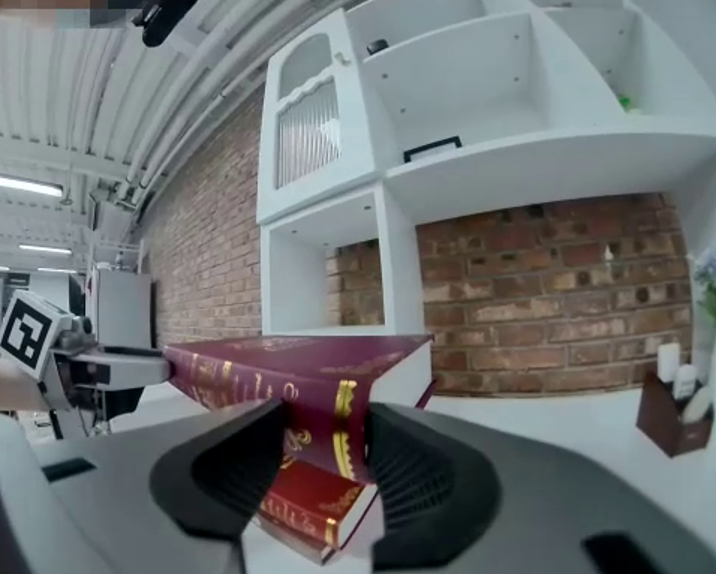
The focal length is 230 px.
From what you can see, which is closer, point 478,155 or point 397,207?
point 478,155

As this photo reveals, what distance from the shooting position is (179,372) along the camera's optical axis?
0.17 m

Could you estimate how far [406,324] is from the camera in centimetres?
38.1

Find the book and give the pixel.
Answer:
[295, 369]

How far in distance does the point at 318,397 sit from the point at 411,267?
0.39m

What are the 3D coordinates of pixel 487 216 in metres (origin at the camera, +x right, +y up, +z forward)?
(0.334, 0.181, 0.541)

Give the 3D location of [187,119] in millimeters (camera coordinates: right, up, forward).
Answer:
(-1177, 1235, 1154)

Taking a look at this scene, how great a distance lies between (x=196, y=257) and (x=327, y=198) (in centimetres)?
130.1

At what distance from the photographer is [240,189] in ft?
3.49

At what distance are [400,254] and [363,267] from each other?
0.31 m

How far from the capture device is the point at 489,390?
1.672 feet

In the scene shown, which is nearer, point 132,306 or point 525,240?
point 525,240

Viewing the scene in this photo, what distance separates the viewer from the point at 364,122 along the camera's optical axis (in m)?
0.35

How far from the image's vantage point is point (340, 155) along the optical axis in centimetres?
37.2

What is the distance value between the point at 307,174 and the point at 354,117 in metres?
0.14

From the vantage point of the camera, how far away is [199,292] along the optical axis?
120.1 cm

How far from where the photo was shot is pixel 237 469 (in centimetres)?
5.9
